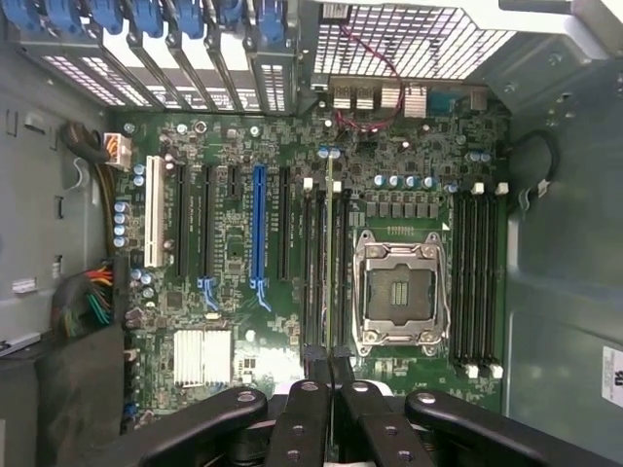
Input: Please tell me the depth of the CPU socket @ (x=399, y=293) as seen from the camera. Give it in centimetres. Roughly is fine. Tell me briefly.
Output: Roughly 31 centimeters.
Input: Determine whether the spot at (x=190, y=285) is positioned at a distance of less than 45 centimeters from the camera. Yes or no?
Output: yes
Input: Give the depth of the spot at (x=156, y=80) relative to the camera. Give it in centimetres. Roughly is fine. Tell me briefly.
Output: Approximately 24 centimeters.
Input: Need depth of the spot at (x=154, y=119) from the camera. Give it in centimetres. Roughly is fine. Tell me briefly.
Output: Approximately 31 centimeters.
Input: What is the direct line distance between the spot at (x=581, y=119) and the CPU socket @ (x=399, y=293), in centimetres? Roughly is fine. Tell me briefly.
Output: 17 centimeters or so.
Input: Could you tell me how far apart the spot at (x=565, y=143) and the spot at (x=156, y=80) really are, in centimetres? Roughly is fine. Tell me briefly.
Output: Straight line: 27 centimeters.
